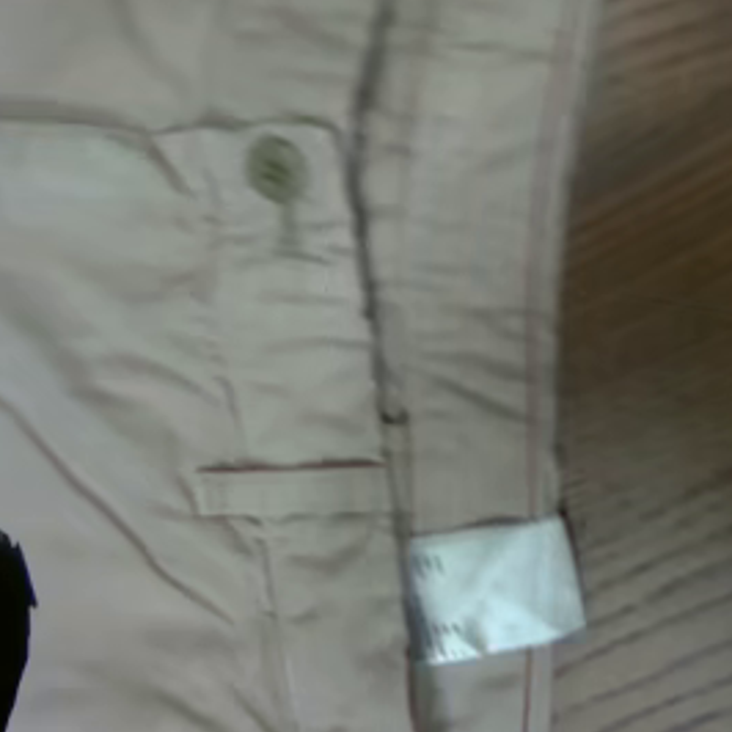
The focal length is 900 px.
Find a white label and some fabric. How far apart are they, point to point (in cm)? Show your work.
White label: pixel (493, 573), depth ~ 25.0 cm
Fabric: pixel (59, 56), depth ~ 25.3 cm
Gap across the image ~ 19.1 cm
Depth gap = 25.3 - 25.0 = 0.3 cm
Total distance = sqrt(gap across the image**2 + depth gap**2) = sqrt(19.1**2 + 0.3**2) = 19.1 cm
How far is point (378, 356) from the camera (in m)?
0.248
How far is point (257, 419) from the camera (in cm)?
25.7
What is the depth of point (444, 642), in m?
0.256
